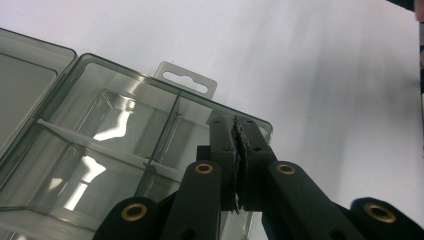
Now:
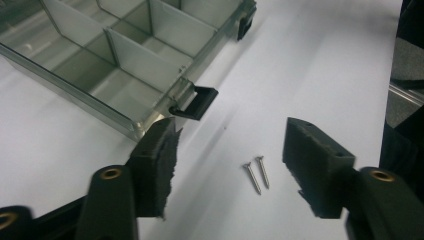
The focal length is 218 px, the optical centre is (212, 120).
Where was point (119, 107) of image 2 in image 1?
out of view
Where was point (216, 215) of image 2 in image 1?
out of view
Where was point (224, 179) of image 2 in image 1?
out of view
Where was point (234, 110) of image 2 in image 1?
out of view
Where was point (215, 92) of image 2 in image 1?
out of view
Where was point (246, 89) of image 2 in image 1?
out of view
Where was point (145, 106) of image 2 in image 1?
out of view
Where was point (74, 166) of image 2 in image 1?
out of view
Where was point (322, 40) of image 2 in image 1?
[343, 154]
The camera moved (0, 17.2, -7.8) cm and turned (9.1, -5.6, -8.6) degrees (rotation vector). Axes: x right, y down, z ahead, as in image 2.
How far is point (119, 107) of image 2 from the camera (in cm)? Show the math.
Same point in image 1: out of view, so can't triangulate
Depth by eye ~ 17.1 cm
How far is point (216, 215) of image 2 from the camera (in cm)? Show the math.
Same point in image 1: out of view, so can't triangulate
Depth by eye ~ 14.9 cm
